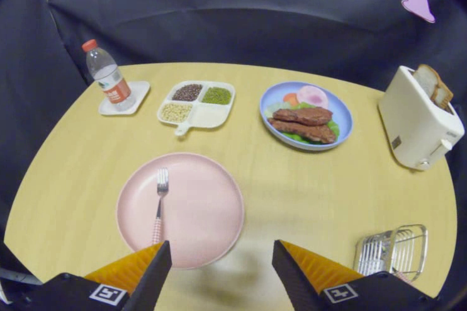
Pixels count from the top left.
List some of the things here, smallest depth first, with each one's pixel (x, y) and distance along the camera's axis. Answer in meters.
1. pink plate: [202, 211], 0.306 m
2. plastic water bottle: [101, 66], 0.332 m
3. fork: [162, 183], 0.336 m
4. grilled meat: [323, 134], 0.338 m
5. grilled meat: [316, 116], 0.357 m
6. blue plate: [342, 116], 0.388 m
7. white divided tray: [201, 115], 0.418 m

